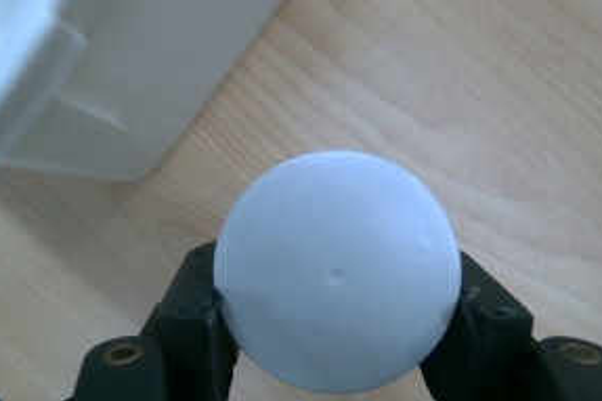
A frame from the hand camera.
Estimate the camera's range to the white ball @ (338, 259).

80 millimetres

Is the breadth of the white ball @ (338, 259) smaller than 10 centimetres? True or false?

True

